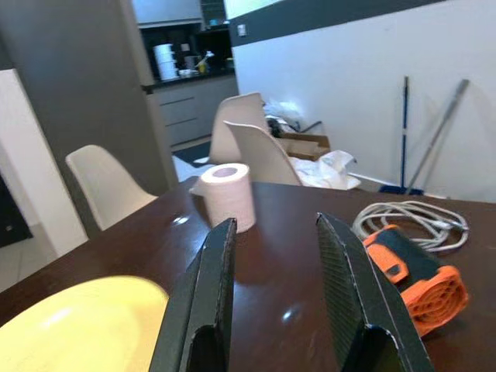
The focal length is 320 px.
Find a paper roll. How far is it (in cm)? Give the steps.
Location: (226, 187)
Opposite edges: (205, 201), (251, 195)
Apparent span = sqrt((251 - 205)^2 + (201 - 195)^2) = 46 px
True span: about 7.7 cm
Distance from the camera = focal length * true span / apparent span = 320 * 7.7 / 46 = 53.6 cm
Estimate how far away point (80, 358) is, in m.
0.341
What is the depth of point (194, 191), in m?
0.713
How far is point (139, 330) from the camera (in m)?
0.357
